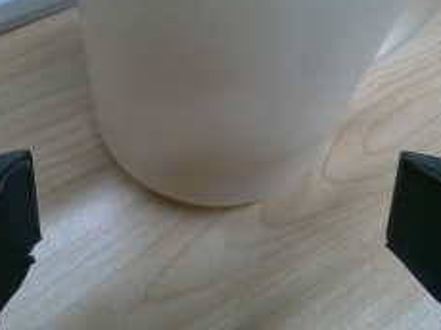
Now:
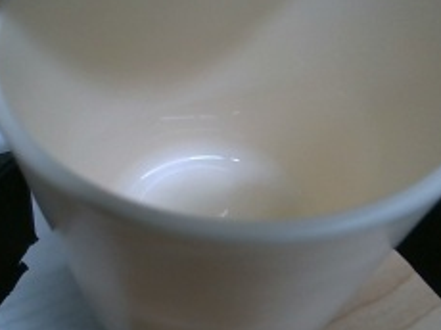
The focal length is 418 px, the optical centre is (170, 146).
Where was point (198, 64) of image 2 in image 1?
out of view
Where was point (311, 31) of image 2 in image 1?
out of view
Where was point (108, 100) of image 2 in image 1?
out of view
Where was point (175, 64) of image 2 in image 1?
out of view
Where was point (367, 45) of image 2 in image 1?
out of view
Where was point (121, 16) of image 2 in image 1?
out of view
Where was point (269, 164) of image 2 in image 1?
out of view
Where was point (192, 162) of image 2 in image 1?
out of view
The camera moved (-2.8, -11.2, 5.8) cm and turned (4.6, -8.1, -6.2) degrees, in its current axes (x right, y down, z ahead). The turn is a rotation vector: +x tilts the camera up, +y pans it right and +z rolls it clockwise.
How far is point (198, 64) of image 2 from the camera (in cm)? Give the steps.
Same point in image 1: out of view, so can't triangulate
Depth by eye ~ 12.7 cm
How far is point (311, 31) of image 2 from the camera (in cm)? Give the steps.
Same point in image 1: out of view, so can't triangulate
Depth by eye ~ 10.2 cm
